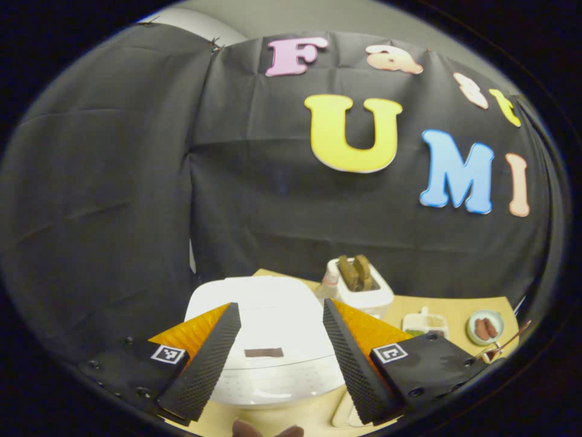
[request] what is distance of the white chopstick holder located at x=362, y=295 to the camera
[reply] 15.5 inches.
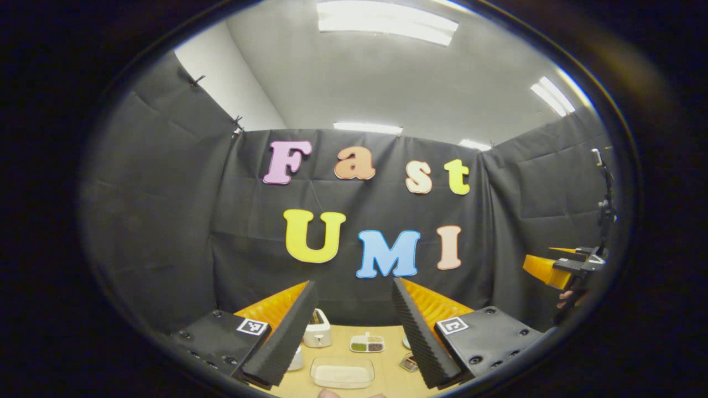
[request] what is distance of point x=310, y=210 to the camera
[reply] 39.2 inches.
